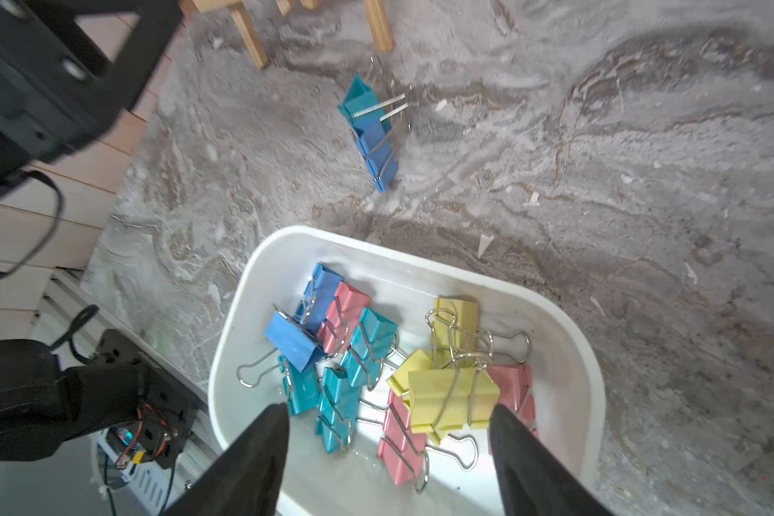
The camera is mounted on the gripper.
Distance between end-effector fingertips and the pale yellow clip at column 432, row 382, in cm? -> 9.1 cm
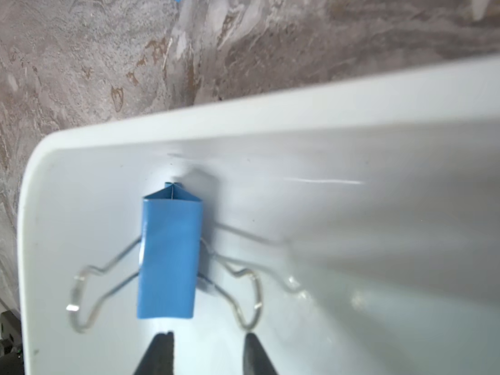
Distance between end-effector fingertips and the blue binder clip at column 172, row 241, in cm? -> 4.2 cm
